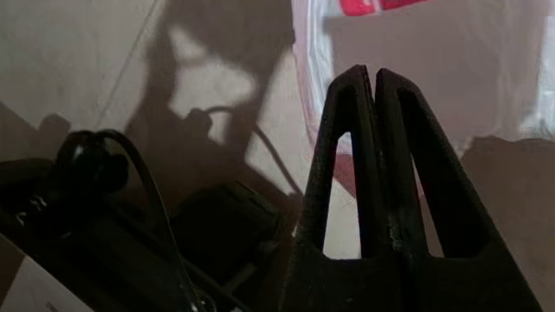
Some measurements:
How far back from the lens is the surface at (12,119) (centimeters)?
64.0 cm.

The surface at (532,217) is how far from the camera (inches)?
17.7 in.

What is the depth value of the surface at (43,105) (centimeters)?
62.0 cm.

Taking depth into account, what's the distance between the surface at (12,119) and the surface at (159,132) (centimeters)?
18.8 cm.

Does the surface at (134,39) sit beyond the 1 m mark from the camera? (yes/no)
No.

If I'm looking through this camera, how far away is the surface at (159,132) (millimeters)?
570 mm.

